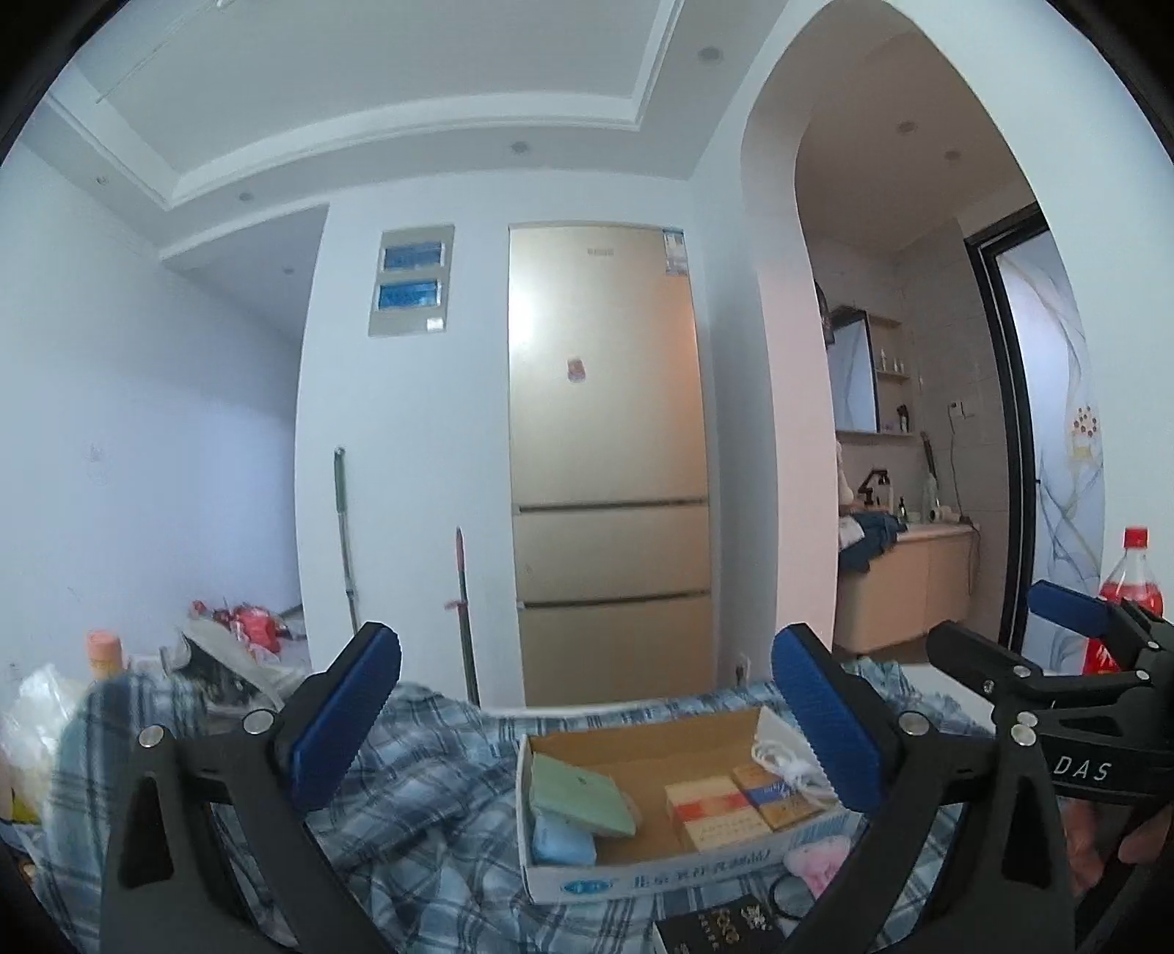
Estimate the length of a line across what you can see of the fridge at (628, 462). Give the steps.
True size ≈ 51.3 cm
Edges: (510, 467), (705, 459)
Size in the image = sqrt((705 - 510)^2 + (467 - 459)^2) = 195 px
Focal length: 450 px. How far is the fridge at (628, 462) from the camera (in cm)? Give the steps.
Distance = focal length * true size / size in the image = 450 * 51.3 / 195 = 118.4 cm
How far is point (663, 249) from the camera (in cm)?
117.3
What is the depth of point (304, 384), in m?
1.55
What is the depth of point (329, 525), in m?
1.56
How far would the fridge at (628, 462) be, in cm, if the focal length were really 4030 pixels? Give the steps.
Distance = focal length * true size / size in the image = 4030 * 51.3 / 195 = 1060.2 cm
